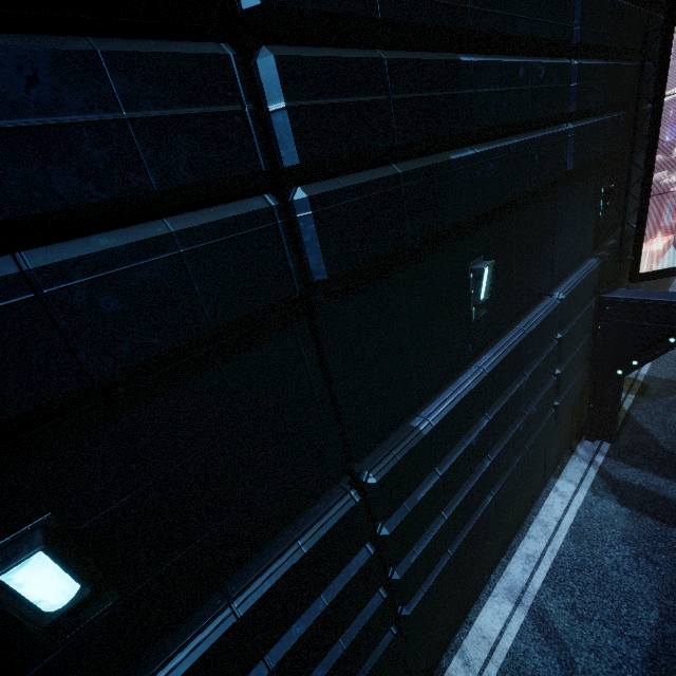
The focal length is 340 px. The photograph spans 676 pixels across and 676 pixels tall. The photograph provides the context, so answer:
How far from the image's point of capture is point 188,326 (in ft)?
7.47

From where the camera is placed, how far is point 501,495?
22.4ft

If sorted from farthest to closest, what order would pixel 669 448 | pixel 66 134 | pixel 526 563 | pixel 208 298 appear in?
pixel 669 448, pixel 526 563, pixel 208 298, pixel 66 134

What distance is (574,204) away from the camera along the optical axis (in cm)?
716

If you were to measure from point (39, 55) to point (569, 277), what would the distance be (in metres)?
9.27

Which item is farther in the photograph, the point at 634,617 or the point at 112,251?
the point at 634,617

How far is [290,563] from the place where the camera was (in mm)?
3324

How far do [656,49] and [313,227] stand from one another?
11.6m

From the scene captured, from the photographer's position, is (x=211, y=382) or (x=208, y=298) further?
(x=211, y=382)

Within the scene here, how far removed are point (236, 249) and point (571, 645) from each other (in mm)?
9532

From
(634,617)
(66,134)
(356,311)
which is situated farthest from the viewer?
(634,617)

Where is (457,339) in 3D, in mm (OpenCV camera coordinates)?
(1785, 24, 5031)

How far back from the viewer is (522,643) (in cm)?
683

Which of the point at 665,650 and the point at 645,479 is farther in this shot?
the point at 645,479

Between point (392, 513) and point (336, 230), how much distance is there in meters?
3.54

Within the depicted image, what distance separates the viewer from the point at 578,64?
18.2ft

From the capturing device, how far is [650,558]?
764 centimetres

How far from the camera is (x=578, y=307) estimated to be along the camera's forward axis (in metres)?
7.96

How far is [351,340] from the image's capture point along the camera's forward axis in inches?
141

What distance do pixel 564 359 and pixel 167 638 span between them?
29.7 ft

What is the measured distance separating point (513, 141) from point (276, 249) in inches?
162

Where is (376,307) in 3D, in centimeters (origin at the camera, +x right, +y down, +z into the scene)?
(43, -33, 376)

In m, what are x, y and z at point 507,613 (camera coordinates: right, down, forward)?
(3.68, 5.97, 7.33)
